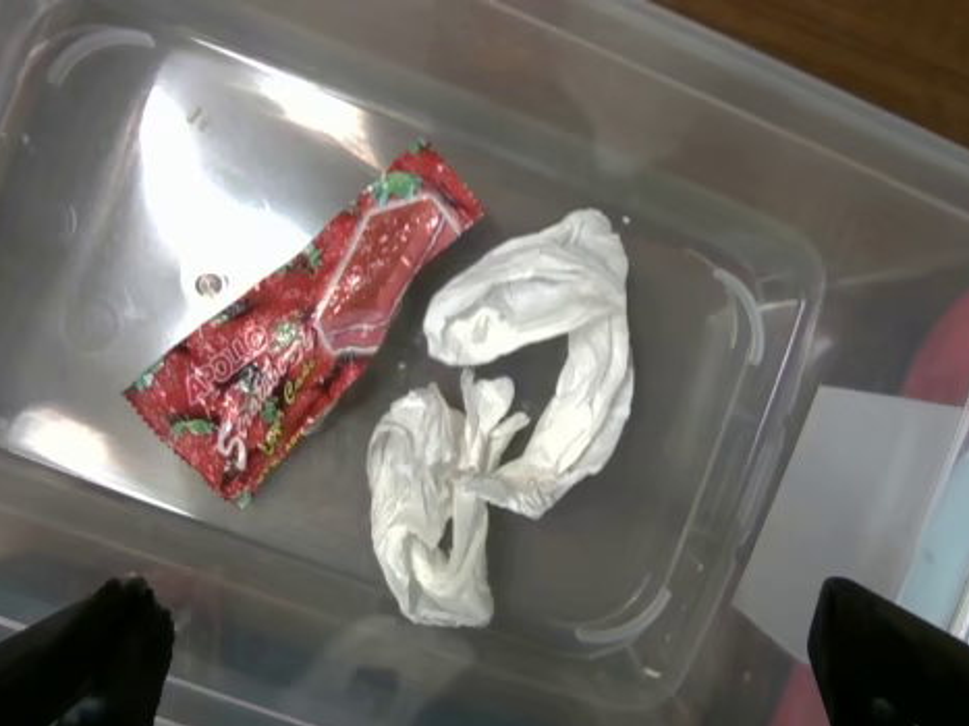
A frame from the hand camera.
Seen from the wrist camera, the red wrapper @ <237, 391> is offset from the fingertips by 8 centimetres to the left.
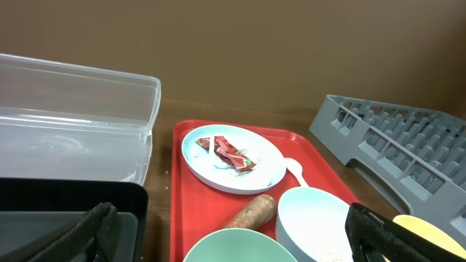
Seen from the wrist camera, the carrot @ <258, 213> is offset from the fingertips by 3 centimetres to the right.
